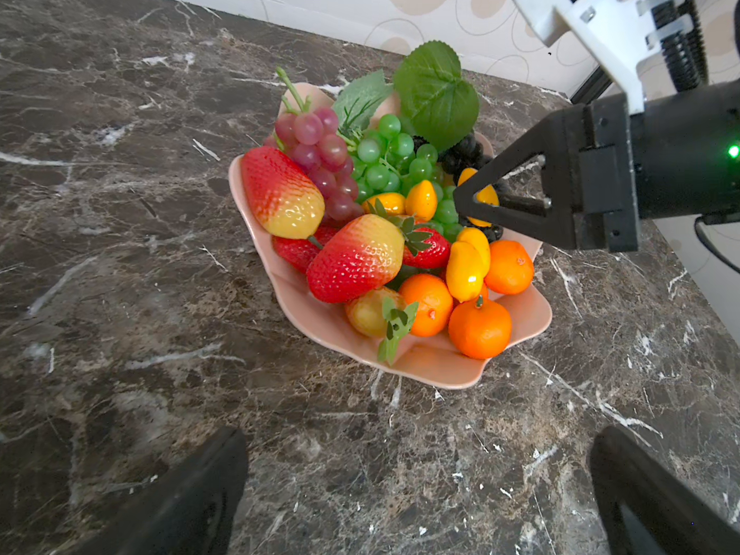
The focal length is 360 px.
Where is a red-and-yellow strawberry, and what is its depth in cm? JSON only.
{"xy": [357, 263], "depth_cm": 20.0}
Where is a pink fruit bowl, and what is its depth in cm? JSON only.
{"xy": [431, 362], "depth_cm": 22.6}
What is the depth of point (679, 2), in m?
0.173
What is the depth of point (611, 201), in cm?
15.6
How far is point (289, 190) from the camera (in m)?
0.205
